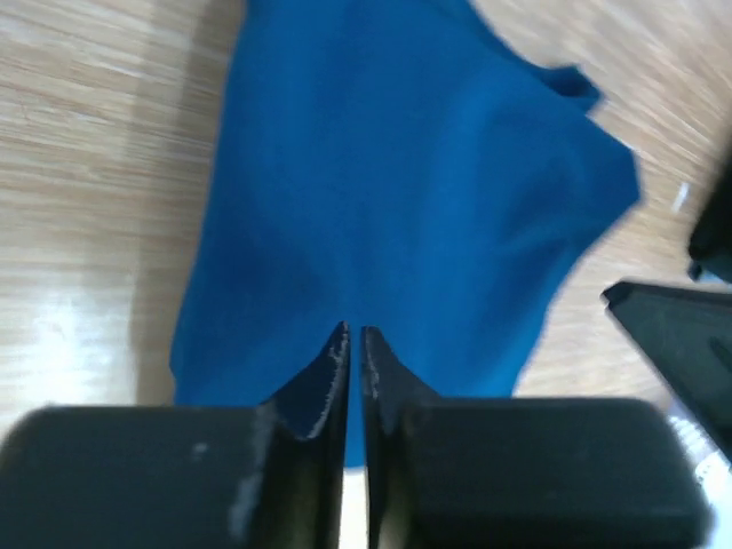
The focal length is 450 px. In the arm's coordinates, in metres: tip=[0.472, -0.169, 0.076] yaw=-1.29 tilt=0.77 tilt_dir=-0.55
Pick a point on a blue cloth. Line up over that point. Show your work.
Blue cloth: at (415, 180)
Going straight down, the gripper lands at: (297, 290)
Offset right in the picture ≈ 0.058 m
Offset up in the picture ≈ 0.038 m
Picture right, in the arm's axes = (cos(yaw), sin(yaw)) = (cos(-1.29), sin(-1.29)) = (0.277, -0.961)
Picture up, in the arm's axes = (-sin(yaw), cos(yaw)) = (0.961, 0.277)
Move = offset right * picture right + offset up * picture up = 0.058 * (0.277, -0.961) + 0.038 * (0.961, 0.277) = (0.053, -0.045) m
Goal = tip + move = (0.472, -0.169) + (0.053, -0.045) = (0.525, -0.214) m
Distance to move = sqrt(0.053^2 + (-0.045)^2) = 0.070 m
Lined up to begin with (within 0.02 m)? 0.070 >= 0.02, so no
